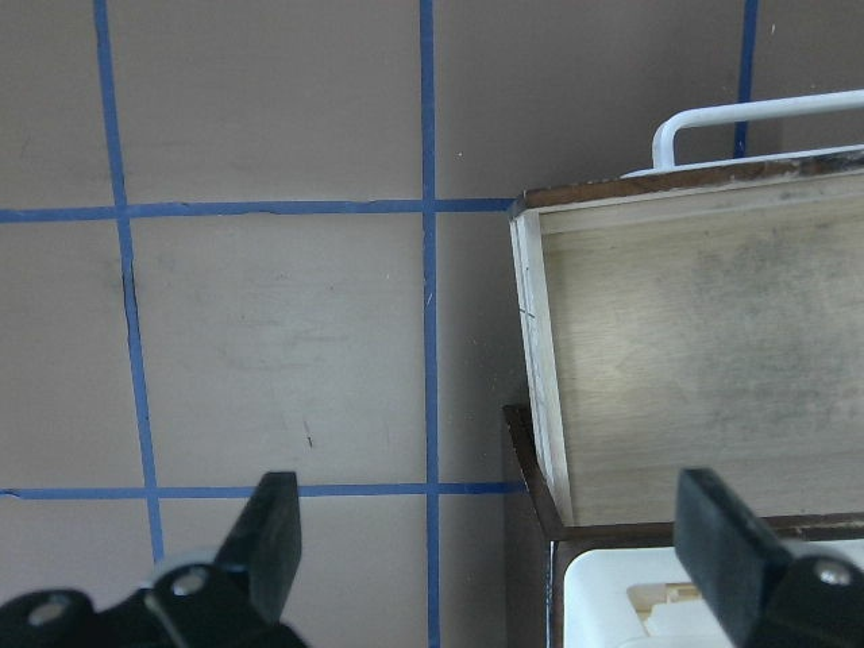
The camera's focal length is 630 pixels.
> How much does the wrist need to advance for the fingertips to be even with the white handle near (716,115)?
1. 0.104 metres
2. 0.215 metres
2.
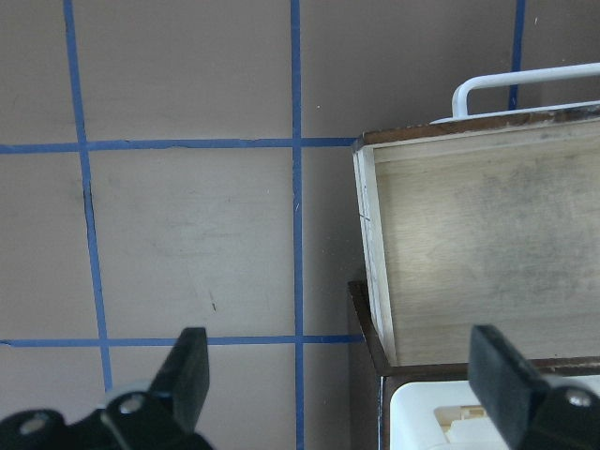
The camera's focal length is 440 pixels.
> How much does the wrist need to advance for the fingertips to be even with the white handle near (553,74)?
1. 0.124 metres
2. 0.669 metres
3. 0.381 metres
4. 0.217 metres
4.
